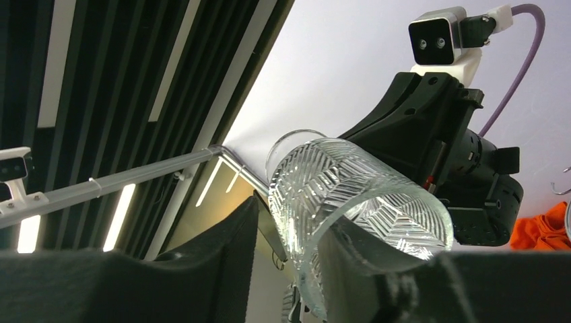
What is the distance between the camera and the point at (473, 236) (cm)? Use a full sentence. From the lens, the point at (473, 236) is about 33.4 centimetres away.
Need the closer of the bowl at pixel (350, 195) and the point at (553, 206) to the camera. Use a full sentence. Comparing the bowl at pixel (350, 195) and the point at (553, 206), the smaller distance from the camera belongs to the bowl at pixel (350, 195).
Camera-to-point at (158, 200) range (cm)? Use a full sentence. The camera depth at the point at (158, 200) is 323.8 centimetres.
How far into the scene is the point at (341, 105), counting from the camera (cm)? Use a full sentence. Looking through the camera, the point at (341, 105) is about 85.6 centimetres away.
What distance is the point at (34, 130) from the camera at (cm)? Use a full sentence. In camera coordinates, the point at (34, 130) has a depth of 164.0 centimetres.
What is the range offset of the point at (400, 29) behind the point at (415, 249) (cm)? Use a full sentence. From the camera, the point at (400, 29) is more distant than the point at (415, 249) by 61.6 centimetres.
I'm wondering how far the bowl at pixel (350, 195) is from the point at (158, 200). (Unit: cm) Use a full sentence. From the point at (158, 200) to the bowl at pixel (350, 195) it is 347.3 centimetres.
